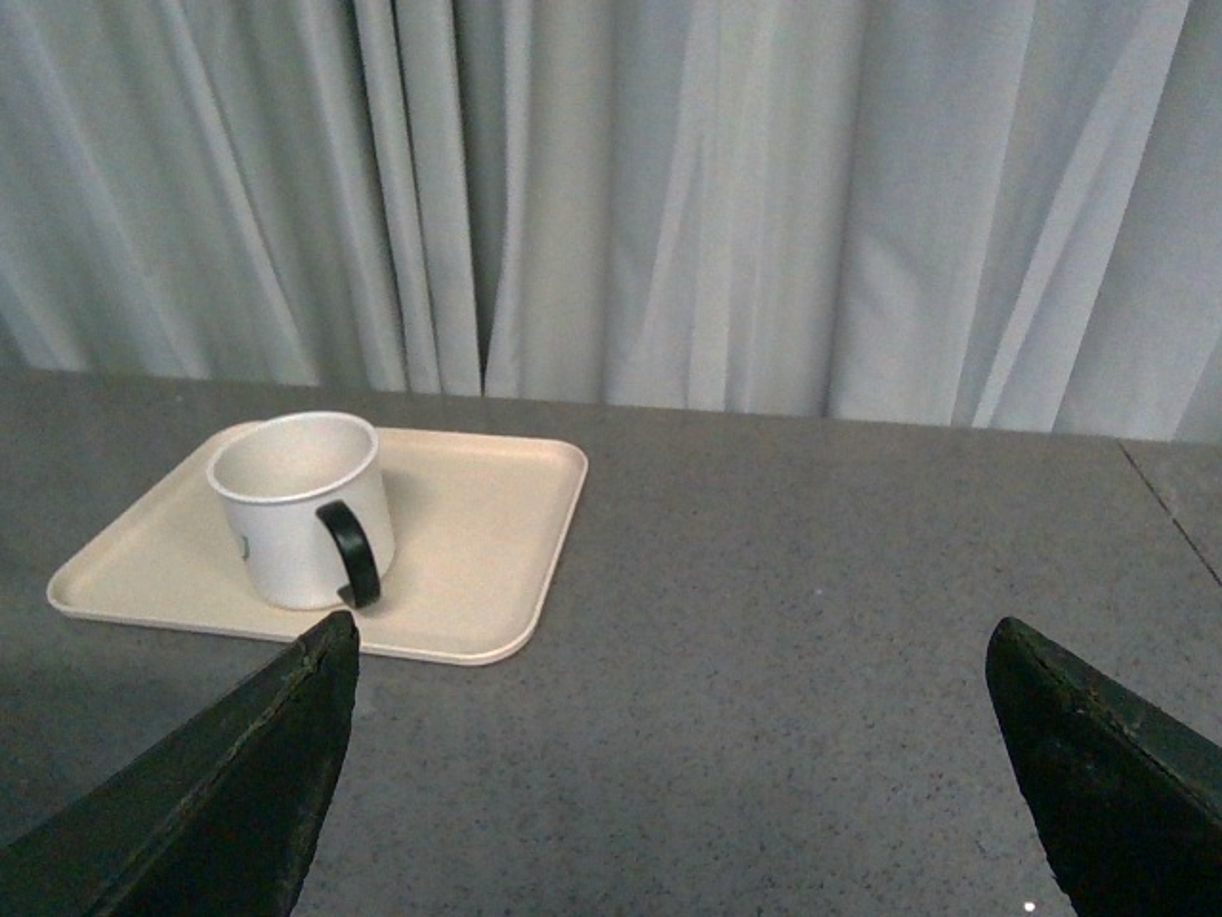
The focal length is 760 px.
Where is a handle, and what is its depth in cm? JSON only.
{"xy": [363, 591], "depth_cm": 40.7}
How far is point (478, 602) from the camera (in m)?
0.44
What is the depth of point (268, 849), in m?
0.08
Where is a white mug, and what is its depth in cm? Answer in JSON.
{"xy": [337, 558], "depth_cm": 41.4}
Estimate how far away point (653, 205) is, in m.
0.53
